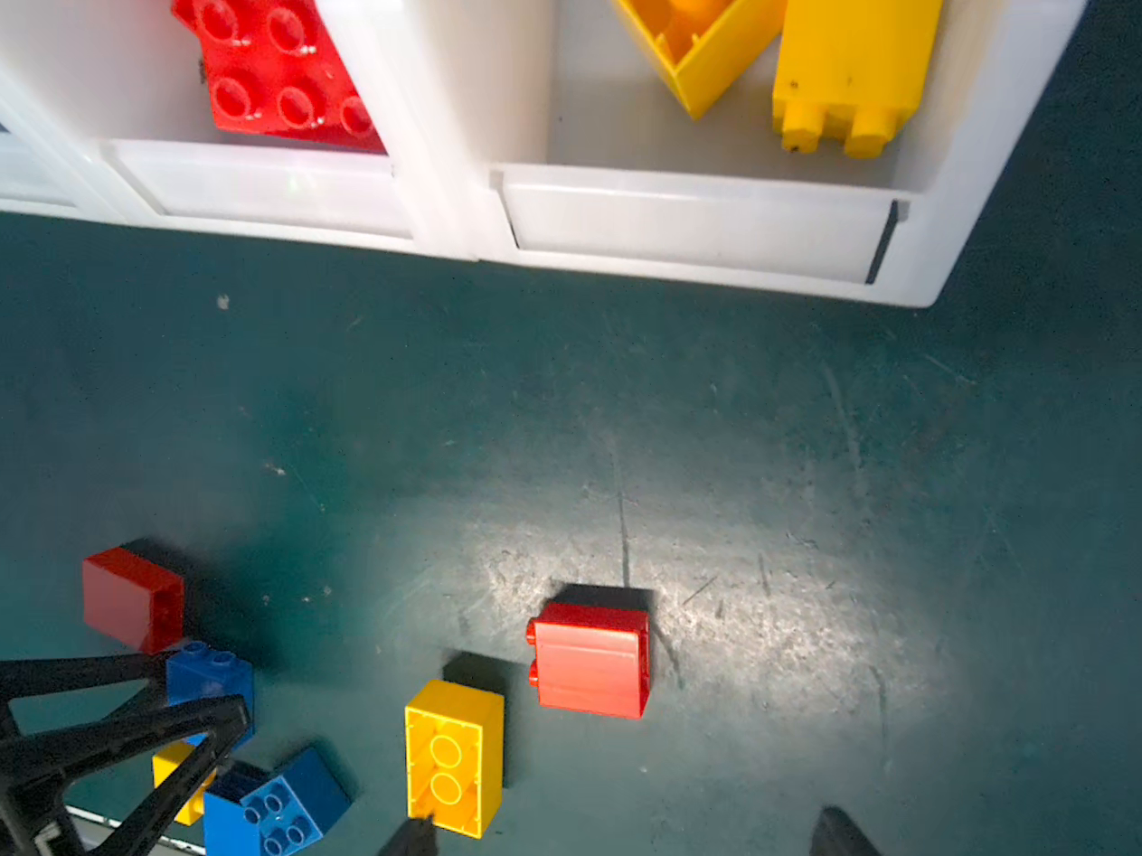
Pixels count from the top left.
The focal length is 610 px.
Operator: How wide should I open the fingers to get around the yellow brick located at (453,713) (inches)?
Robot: 1.4 inches.
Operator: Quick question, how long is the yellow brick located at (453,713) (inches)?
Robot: 2.1 inches.
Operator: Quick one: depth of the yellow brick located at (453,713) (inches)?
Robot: 8.9 inches.
